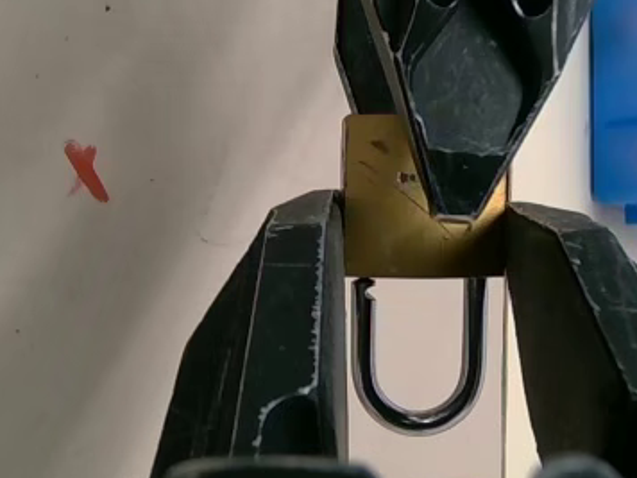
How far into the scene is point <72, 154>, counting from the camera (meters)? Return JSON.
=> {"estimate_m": 0.164}
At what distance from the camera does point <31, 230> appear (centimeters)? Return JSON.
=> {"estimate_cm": 15.6}
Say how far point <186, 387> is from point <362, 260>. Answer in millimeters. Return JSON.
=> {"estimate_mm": 41}
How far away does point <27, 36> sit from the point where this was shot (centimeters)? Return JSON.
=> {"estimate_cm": 15.7}
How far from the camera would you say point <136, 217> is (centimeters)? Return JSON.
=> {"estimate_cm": 17.7}
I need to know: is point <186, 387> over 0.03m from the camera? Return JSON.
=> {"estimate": true}
